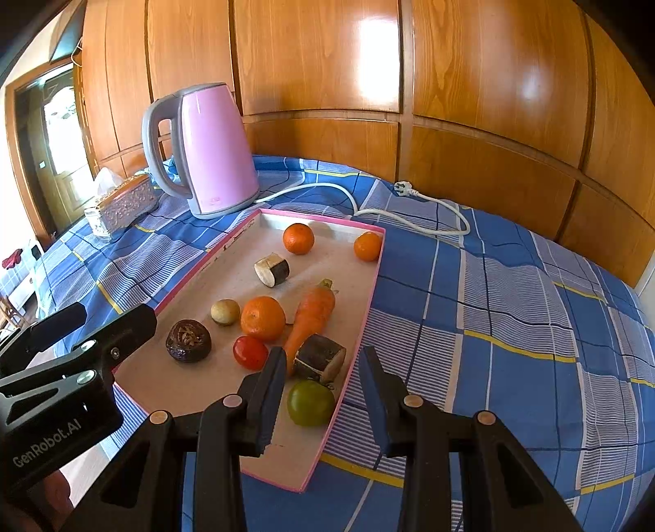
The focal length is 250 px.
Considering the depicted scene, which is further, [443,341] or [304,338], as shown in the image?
[443,341]

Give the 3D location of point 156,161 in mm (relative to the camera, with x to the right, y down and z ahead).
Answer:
(-252, -189, 287)

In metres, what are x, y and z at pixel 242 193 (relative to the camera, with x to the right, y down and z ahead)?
(-0.140, -0.162, 0.408)

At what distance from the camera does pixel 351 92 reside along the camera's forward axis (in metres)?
0.38

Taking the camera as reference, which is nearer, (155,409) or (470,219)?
(155,409)

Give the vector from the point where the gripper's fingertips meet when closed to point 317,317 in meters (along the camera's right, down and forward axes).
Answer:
(-0.006, -0.010, 0.082)

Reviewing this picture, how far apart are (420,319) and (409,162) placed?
13.51 inches

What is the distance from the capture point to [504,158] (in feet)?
1.09

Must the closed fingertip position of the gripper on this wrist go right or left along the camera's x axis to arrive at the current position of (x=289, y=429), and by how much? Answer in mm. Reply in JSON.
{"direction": "left", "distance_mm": 25}

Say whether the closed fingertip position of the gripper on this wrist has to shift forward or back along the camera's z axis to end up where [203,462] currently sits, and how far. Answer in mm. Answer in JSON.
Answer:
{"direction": "back", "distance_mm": 82}

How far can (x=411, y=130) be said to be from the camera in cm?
39.0

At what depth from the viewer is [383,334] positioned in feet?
0.75

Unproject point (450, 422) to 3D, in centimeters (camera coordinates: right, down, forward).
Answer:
(4.4, 4.7, 6.9)

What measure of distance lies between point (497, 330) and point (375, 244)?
0.17 metres

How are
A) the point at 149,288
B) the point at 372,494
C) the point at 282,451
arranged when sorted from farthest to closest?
1. the point at 149,288
2. the point at 282,451
3. the point at 372,494

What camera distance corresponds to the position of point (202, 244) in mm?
349

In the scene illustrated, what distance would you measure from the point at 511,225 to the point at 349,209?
1.019 feet

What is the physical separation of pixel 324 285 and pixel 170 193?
0.31m

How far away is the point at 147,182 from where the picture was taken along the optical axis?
458mm

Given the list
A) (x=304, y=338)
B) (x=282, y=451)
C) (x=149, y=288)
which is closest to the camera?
(x=282, y=451)

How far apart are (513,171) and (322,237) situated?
39.2 centimetres

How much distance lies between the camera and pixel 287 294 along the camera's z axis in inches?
10.35

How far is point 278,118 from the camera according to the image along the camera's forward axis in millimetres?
467

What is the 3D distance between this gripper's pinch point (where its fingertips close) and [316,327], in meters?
0.08

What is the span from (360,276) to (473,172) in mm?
334

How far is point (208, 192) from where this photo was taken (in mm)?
375
